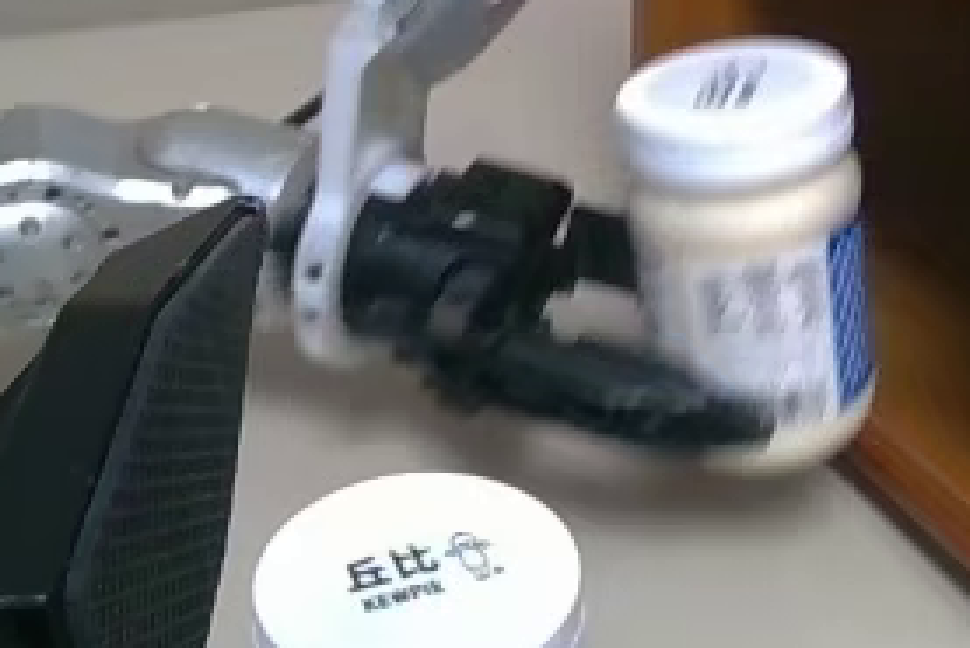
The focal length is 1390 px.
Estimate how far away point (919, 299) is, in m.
0.41
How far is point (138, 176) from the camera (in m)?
0.36
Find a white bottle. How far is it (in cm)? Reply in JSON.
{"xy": [733, 127], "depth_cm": 29.7}
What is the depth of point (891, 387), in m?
0.37
